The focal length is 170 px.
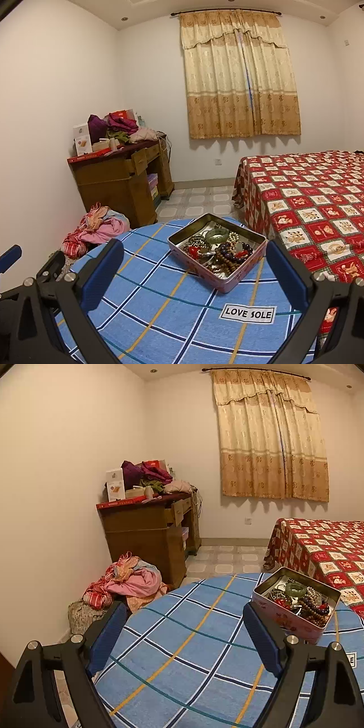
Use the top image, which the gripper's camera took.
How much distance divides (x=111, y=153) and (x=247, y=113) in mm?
1642

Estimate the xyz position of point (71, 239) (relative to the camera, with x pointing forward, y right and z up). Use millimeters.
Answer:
(1084, -868, -430)

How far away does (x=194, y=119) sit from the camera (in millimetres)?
2079

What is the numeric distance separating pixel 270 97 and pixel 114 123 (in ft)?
5.968

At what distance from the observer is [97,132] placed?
52.56 inches

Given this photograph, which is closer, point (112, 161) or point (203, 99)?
point (112, 161)

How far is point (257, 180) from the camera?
0.836m

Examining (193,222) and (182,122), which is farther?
(182,122)

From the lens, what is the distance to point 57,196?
3.656 feet

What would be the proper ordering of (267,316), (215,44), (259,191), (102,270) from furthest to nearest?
(215,44) > (259,191) > (267,316) > (102,270)

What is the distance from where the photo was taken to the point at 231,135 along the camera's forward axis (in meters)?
2.057

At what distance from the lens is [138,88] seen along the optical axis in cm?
207.5

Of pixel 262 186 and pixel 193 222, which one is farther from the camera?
pixel 262 186

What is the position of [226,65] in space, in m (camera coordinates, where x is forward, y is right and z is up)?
(1.749, 0.535, 1.493)

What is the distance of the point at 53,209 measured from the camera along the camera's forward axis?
1046mm

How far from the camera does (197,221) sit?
477 millimetres

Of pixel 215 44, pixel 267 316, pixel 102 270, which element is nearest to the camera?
pixel 102 270

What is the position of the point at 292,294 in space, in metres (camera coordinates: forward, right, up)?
(0.061, 0.057, -0.058)

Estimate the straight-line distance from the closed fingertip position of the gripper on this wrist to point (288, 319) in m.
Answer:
0.247

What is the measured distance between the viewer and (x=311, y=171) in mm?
840

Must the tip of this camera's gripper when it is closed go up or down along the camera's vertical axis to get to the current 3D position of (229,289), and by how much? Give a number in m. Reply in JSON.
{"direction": "down", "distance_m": 0.164}

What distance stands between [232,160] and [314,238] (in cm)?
197.0

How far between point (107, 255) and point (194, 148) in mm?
2250

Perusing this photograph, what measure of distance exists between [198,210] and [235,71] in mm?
1772

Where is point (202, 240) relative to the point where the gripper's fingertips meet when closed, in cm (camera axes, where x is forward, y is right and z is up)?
(30.0, 4.3, -10.9)

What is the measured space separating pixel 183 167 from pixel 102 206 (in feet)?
4.388

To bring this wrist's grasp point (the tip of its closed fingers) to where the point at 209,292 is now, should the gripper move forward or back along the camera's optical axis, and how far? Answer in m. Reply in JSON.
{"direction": "forward", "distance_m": 0.163}
